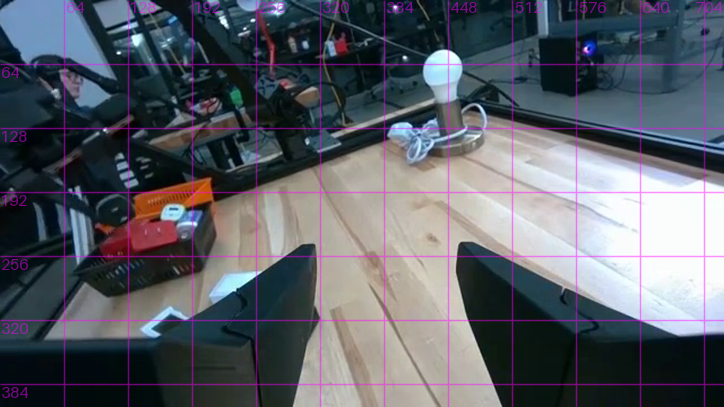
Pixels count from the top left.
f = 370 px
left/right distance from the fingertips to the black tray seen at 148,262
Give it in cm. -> Left by 26.7 centimetres
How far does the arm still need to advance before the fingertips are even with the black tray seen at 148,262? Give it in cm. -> 29.3 centimetres
